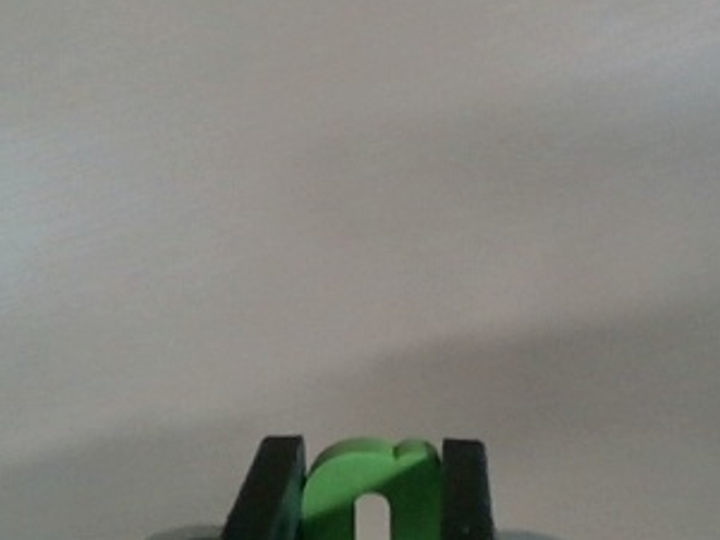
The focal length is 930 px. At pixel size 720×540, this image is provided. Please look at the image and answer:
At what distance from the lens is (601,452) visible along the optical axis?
0.818 feet

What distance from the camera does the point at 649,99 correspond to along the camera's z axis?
0.791 feet

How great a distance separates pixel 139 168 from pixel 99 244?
0.022m

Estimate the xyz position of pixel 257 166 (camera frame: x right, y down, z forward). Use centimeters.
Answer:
(-2.6, -2.7, 24.0)

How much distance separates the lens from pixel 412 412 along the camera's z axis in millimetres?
247

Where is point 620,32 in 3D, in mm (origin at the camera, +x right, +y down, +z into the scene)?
(70, -64, 239)

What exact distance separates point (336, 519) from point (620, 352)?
123 mm

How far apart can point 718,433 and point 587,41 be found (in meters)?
0.112

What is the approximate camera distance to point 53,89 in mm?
236

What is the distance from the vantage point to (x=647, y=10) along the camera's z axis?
0.784 feet

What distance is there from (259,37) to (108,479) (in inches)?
4.67

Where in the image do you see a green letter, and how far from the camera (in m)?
[415,514], 0.150 m

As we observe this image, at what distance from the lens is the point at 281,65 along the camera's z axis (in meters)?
0.237

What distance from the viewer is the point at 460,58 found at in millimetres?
239

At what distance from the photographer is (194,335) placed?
9.57 inches
